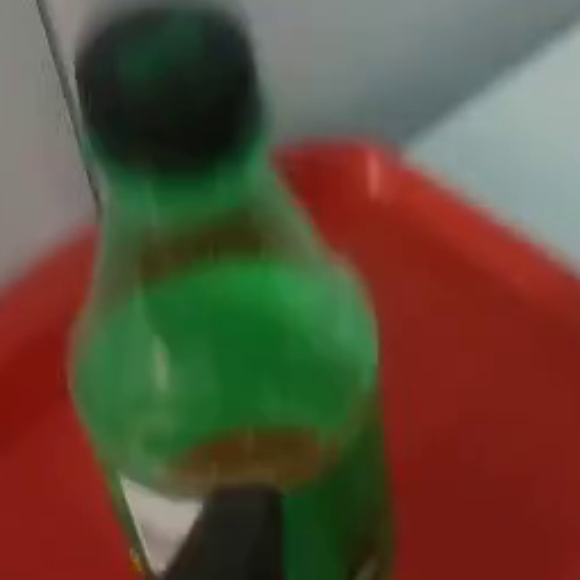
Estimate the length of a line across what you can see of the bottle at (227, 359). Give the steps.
Physical span ≈ 6.2 cm
Endpoints: (72, 374), (376, 346)
Span in the image = sqrt((376 - 72)^2 + (374 - 346)^2) = 305 px
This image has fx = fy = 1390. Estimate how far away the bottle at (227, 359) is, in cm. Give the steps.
Depth = focal length * physical span / span in the image = 1390 * 6.2 / 305 = 28.3 cm
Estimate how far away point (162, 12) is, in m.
0.25
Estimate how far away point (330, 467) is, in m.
0.28
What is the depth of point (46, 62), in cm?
42.1
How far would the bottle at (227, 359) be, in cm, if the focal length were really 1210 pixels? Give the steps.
Depth = focal length * physical span / span in the image = 1210 * 6.2 / 305 = 24.6 cm
